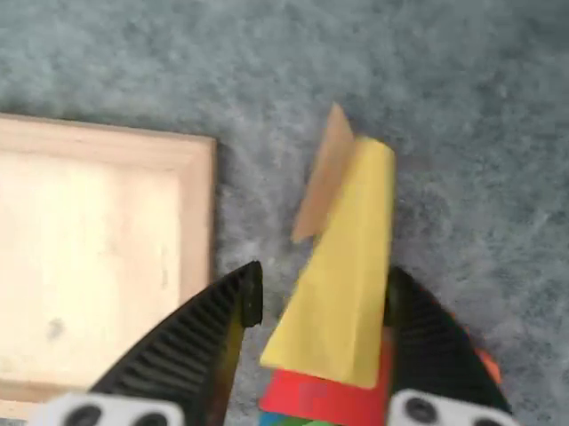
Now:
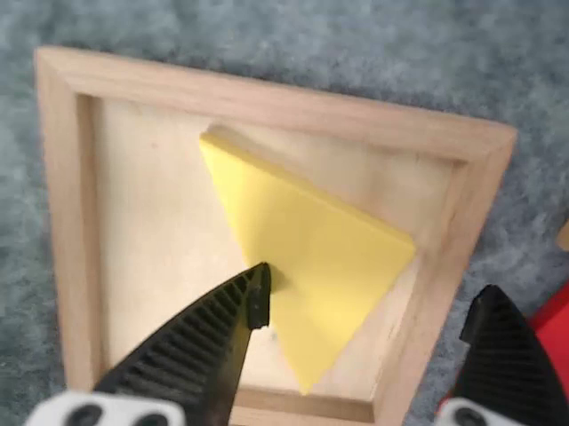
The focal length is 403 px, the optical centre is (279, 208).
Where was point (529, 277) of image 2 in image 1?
[280, 269]
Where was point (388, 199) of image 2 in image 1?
[137, 205]
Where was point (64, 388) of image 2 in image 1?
out of view
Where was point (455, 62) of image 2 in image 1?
[162, 90]
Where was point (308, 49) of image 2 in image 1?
[43, 83]
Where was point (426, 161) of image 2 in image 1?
[156, 170]
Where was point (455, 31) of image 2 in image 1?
[155, 65]
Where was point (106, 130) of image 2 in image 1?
out of view
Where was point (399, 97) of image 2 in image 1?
[125, 119]
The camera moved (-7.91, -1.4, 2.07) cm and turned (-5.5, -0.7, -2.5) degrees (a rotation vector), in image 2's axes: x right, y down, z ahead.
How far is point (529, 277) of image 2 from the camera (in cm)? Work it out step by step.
In image 1: (280, 269)
Lens distortion: small
Without the rotation = (280, 269) rotated by (5.5, 0.7, 2.5) degrees = (283, 230)
Shift in x = 283 − 529 = -246 px
Pixels from centre = 283 − 279 = 4 px
Depth = (focal length × move right − pixels from centre × move ahead) ÷ shift = (403 × (-7.91) − 4 × 2.07) ÷ (-246) = (-3187.73 − 8.28) ÷ (-246) = -3196.01 ÷ (-246) = 13.0 cm
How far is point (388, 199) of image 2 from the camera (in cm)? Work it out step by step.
In image 1: (137, 205)
Lens distortion: small
Without the rotation = (137, 205) rotated by (5.5, 0.7, 2.5) degrees = (143, 160)
Shift in x = 143 − 388 = -245 px
Pixels from centre = 143 − 279 = -136 px
Depth = (focal length × move right − pixels from centre × move ahead) ÷ shift = (403 × (-7.91) − (-136) × 2.07) ÷ (-245) = (-3187.73 − (-281.52)) ÷ (-245) = -2906.21 ÷ (-245) = 11.9 cm
